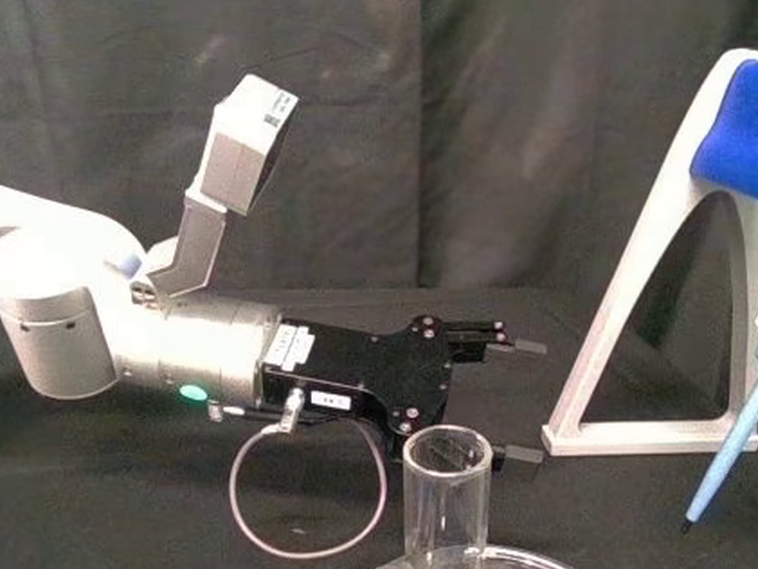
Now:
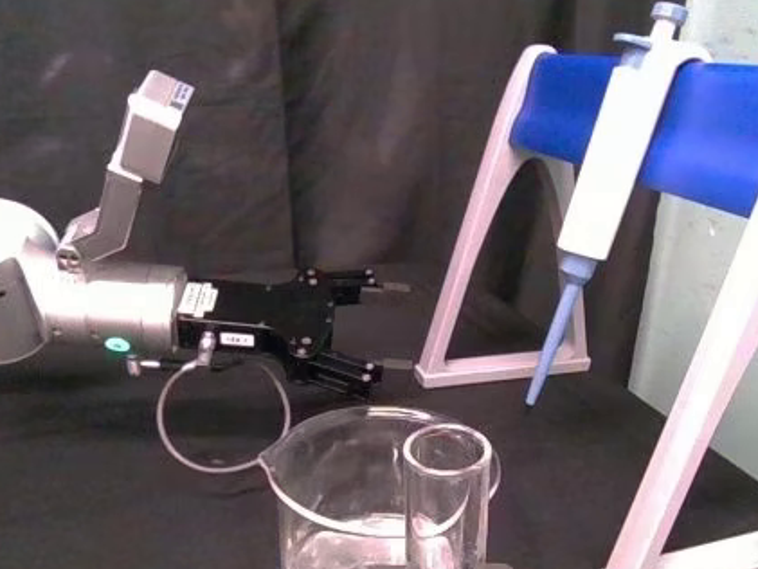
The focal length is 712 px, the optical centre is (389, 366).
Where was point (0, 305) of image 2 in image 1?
[69, 337]
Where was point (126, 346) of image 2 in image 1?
[203, 395]
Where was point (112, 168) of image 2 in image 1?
[191, 194]
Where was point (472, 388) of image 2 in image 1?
[610, 461]
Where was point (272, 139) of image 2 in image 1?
[406, 144]
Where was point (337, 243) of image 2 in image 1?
[467, 262]
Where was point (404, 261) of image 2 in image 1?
[540, 287]
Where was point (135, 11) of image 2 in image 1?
[270, 1]
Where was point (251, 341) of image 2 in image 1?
[346, 403]
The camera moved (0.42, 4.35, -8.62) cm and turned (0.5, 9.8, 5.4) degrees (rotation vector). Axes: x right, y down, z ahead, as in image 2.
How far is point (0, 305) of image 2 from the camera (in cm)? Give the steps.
Same point in image 1: (69, 337)
Lens distortion: small
Corrected for the turn = (69, 337) rotated by (-0.5, -9.8, -5.4) degrees = (-92, 380)
Disparity in x = -92 − 0 = -92 px
Pixels from centre = -92 − 389 = -481 px
Depth = (focal length × move right − pixels from centre × move ahead) ÷ disparity = (712 × 0.42 − (-481) × (-8.62)) ÷ (-92) = (299.04 − 4146.22) ÷ (-92) = -3847.18 ÷ (-92) = 41.8 cm
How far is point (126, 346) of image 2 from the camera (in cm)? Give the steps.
Same point in image 1: (203, 395)
Lens distortion: small
Corrected for the turn = (203, 395) rotated by (-0.5, -9.8, -5.4) degrees = (70, 428)
Disparity in y = 428 − 346 = 82 px
Pixels from centre = 428 − 366 = 62 px
Depth = (focal length × move down − pixels from centre × move ahead) ÷ disparity = (712 × 4.35 − 62 × (-8.62)) ÷ 82 = (3097.2 − (-534.44)) ÷ 82 = 3631.64 ÷ 82 = 44.3 cm
